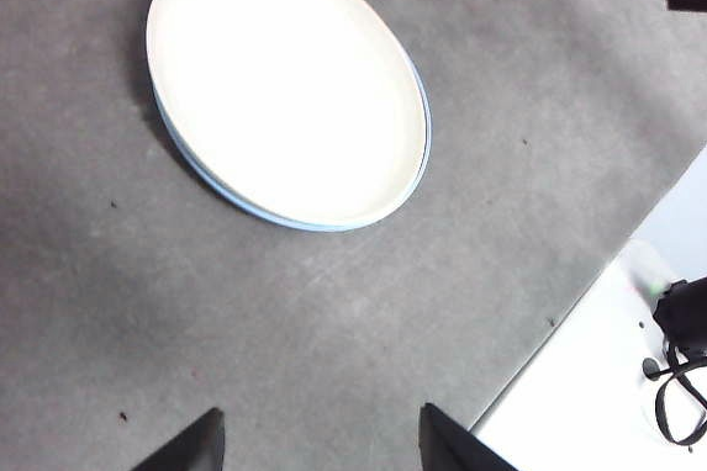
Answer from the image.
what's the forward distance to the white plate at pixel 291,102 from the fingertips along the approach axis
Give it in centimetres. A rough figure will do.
The forward distance from the fingertips along the approach axis to the white plate at pixel 291,102 is 32 centimetres.
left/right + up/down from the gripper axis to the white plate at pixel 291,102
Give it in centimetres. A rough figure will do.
The sideways and vertical offset from the gripper's axis to the white plate at pixel 291,102 is 2 centimetres left and 5 centimetres up.
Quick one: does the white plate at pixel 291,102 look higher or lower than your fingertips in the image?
In the image, the white plate at pixel 291,102 appears higher than the fingertips.
